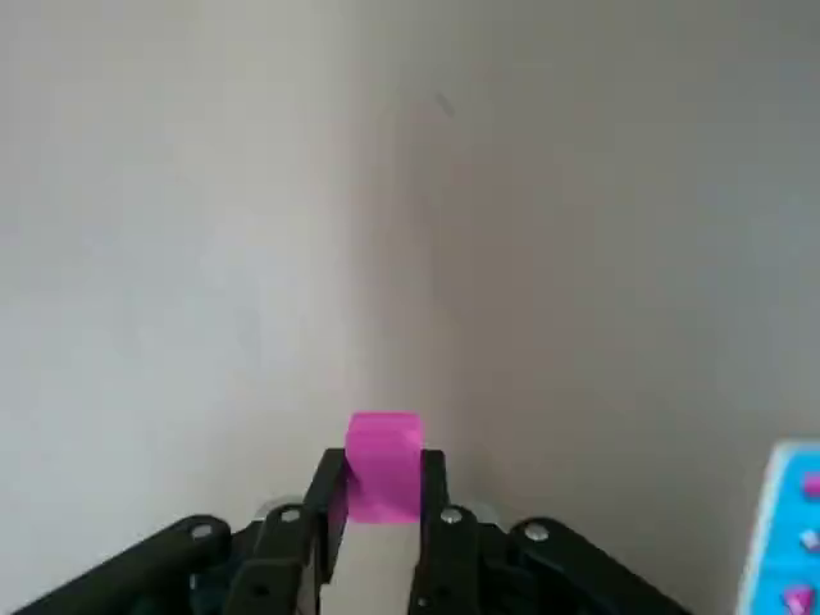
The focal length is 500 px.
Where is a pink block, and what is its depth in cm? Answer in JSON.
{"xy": [386, 441], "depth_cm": 14.1}
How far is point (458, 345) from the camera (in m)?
0.233
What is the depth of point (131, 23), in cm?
20.1
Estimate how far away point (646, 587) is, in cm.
8.6
